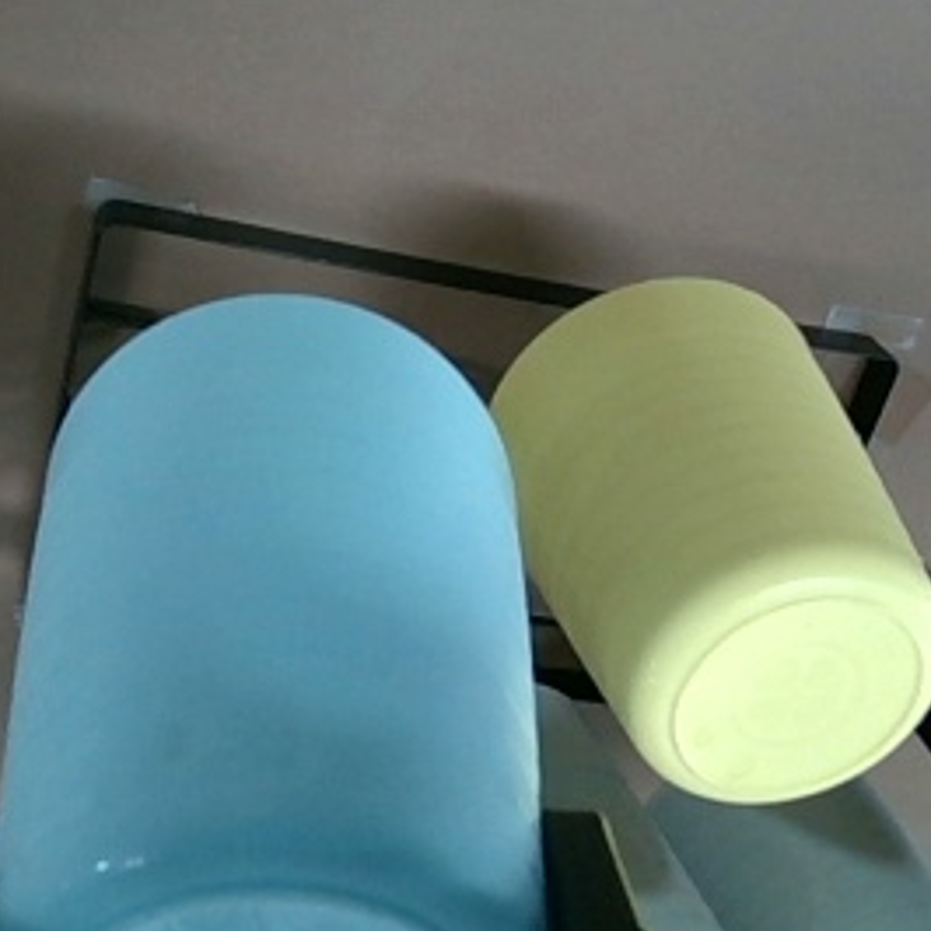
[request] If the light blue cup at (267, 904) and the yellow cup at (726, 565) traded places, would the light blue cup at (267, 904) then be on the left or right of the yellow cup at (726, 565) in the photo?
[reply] Right
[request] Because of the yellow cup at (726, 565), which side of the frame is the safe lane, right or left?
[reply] Left
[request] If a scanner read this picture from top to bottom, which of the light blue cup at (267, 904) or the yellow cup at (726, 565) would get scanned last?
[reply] The light blue cup
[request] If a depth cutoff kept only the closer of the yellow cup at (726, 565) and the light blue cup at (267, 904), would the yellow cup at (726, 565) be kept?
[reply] No
